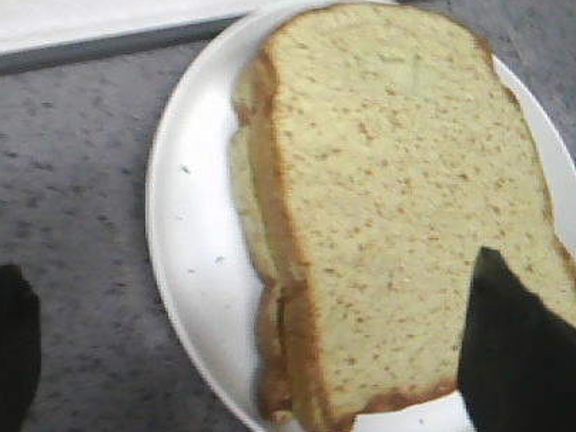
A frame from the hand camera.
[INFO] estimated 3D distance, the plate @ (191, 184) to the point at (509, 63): 17.4 centimetres
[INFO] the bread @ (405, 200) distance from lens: 23.5 centimetres
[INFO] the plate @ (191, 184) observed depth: 24.4 centimetres
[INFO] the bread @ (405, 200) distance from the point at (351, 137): 2.8 centimetres
